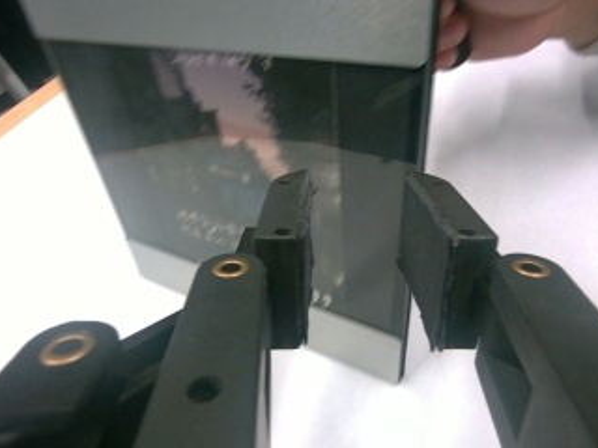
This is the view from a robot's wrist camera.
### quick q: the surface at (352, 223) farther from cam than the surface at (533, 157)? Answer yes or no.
no

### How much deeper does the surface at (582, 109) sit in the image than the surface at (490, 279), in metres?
approximately 0.180 metres

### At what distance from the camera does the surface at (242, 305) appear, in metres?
approximately 0.068 metres

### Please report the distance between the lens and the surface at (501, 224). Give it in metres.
approximately 0.210 metres

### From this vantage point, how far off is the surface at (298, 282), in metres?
approximately 0.084 metres

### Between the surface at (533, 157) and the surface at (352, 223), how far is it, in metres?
approximately 0.165 metres

